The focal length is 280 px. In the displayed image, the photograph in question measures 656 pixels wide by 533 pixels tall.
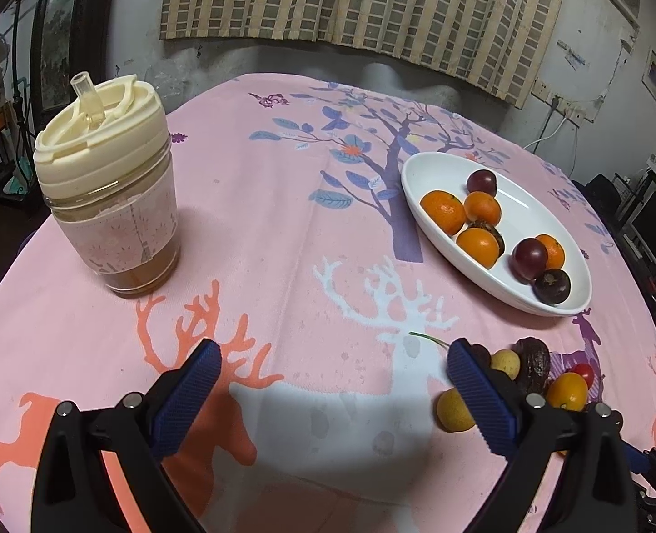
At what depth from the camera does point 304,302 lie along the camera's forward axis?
0.583ft

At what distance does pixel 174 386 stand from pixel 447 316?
0.592ft

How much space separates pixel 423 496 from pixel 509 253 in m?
0.249

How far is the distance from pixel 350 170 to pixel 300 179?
2.54 inches

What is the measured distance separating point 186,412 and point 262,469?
62 mm

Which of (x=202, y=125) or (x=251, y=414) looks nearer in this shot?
(x=251, y=414)

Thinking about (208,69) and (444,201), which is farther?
(208,69)

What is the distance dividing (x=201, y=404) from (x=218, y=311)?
78 millimetres

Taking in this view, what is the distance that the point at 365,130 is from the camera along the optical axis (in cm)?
37.7

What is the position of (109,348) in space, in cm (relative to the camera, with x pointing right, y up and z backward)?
(-13.5, -5.0, -12.8)

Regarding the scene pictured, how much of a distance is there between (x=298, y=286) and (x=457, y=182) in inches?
10.33

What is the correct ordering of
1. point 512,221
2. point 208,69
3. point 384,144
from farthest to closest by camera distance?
point 208,69 → point 384,144 → point 512,221

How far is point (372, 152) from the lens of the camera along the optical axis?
335 mm

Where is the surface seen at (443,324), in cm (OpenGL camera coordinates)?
(8.3, -4.2, -18.6)

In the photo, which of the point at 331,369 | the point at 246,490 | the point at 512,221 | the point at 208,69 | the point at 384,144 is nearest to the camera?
the point at 246,490

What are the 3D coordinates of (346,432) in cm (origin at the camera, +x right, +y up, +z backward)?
(1.0, -8.8, -12.9)

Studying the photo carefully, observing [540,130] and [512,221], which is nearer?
[512,221]

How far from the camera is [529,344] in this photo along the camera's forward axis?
0.154m

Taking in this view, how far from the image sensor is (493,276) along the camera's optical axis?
17.4cm

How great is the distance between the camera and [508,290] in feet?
0.557

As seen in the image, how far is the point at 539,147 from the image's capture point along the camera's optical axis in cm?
91.4

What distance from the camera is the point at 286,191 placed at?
248mm

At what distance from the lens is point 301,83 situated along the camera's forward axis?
1.634ft
